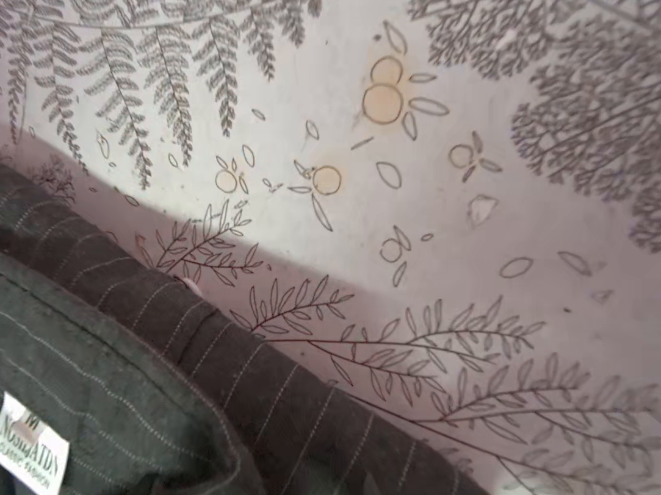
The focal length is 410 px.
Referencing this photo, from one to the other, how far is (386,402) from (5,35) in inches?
7.83

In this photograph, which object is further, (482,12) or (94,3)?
(94,3)

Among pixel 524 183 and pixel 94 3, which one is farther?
pixel 94 3

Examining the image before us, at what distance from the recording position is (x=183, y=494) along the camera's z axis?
92mm

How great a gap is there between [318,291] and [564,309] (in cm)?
6.2

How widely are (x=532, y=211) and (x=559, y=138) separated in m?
0.017

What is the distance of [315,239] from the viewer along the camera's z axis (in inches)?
4.94

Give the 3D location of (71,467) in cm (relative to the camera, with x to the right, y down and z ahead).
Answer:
(-7.6, 6.0, 10.7)

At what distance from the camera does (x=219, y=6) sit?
0.128m

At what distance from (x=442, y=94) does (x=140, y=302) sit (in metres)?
0.103

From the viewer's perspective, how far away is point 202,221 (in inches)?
5.33

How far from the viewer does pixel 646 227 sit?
0.346ft

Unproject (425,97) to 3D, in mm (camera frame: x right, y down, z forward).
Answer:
(24, -37, 115)

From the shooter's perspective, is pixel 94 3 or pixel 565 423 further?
pixel 94 3

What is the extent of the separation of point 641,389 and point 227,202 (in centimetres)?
11.7

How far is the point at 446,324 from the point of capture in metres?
0.118

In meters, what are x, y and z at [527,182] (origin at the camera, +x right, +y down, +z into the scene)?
(0.047, -0.015, 0.111)

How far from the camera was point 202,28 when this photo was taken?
131 millimetres

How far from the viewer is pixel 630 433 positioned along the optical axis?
10.9 cm

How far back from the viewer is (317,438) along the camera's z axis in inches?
4.20

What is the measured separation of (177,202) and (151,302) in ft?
0.115
